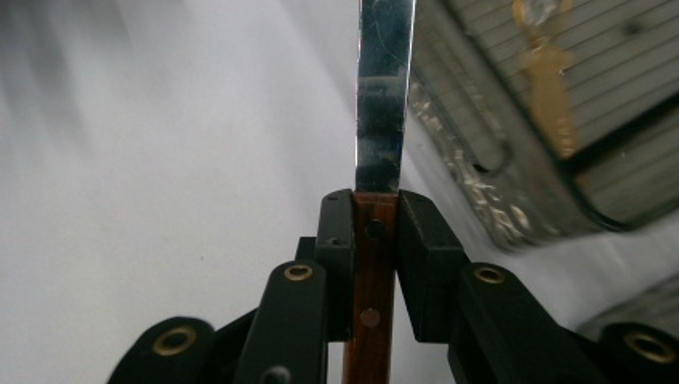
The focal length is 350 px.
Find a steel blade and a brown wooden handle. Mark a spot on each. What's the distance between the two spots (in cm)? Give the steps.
Steel blade: at (385, 44), depth ~ 7.8 cm
Brown wooden handle: at (375, 205), depth ~ 8.9 cm
Difference in the image plane ~ 3.7 cm
Depth difference = 8.9 - 7.8 = 1.1 cm
Total distance = sqrt(difference in the image plane**2 + depth difference**2) = sqrt(3.7**2 + 1.1**2) = 3.9 cm
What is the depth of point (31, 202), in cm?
19.0
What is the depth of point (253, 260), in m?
0.171
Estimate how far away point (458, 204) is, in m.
0.170
